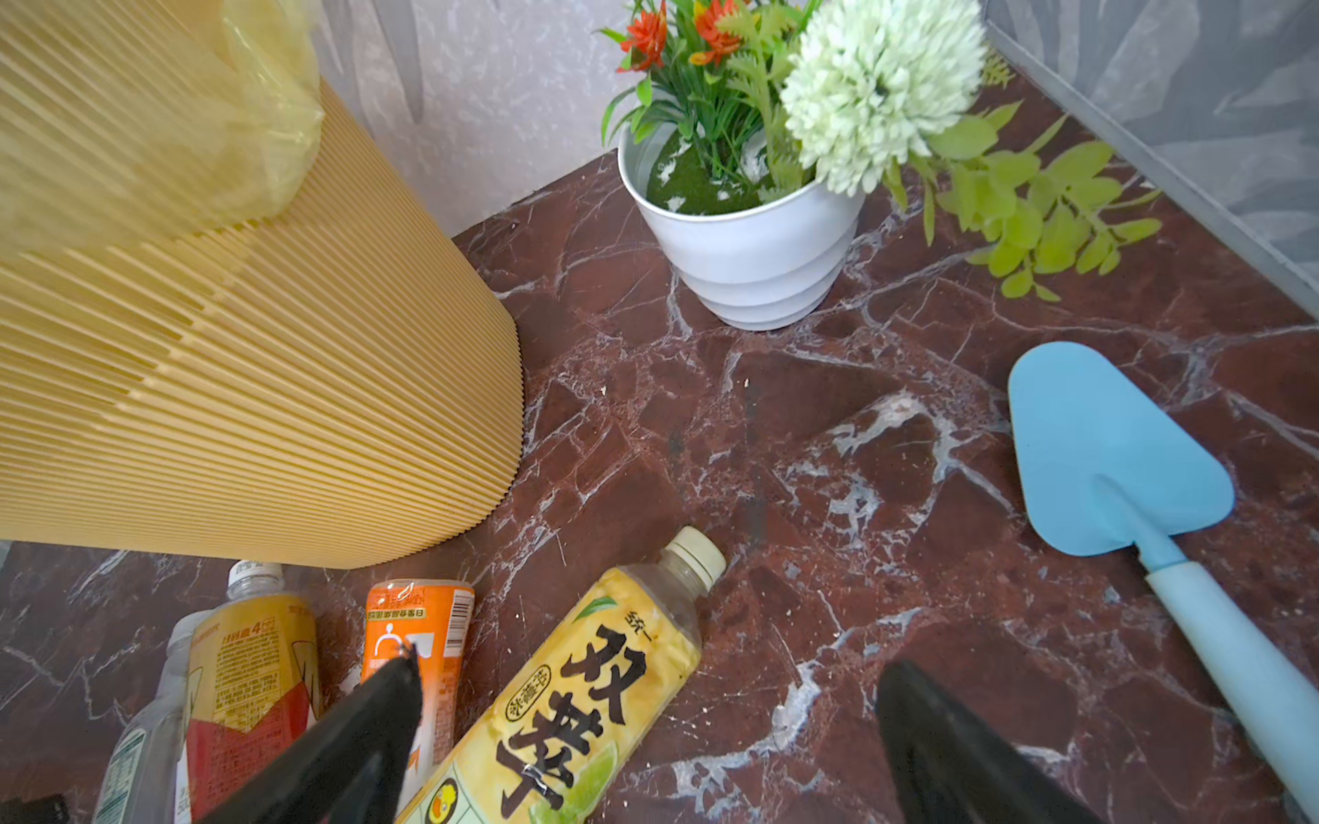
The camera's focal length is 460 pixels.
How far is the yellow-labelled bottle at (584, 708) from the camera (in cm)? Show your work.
Actual span ≈ 5.8 cm
Edges: (528, 660), (633, 749)
Span in the image = sqrt((633 - 528)^2 + (749 - 660)^2) = 138 px
Depth = focal length * actual span / span in the image = 460 * 5.8 / 138 = 19.3 cm
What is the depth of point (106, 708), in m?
0.390
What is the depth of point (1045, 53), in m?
0.368
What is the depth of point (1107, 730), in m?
0.184
